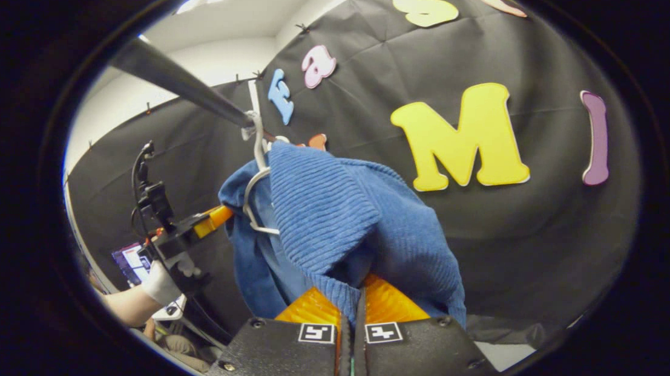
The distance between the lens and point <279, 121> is 99.4 centimetres.
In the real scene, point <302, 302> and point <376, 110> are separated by 63.4 centimetres, point to point.
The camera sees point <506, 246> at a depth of 37.7 centimetres.
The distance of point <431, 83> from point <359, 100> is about 26.9 centimetres.
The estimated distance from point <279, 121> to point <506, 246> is 119.9 centimetres.
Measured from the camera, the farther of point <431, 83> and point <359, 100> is point <359, 100>.
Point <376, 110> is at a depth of 58.4 centimetres.
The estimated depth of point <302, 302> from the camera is 8.7 centimetres.
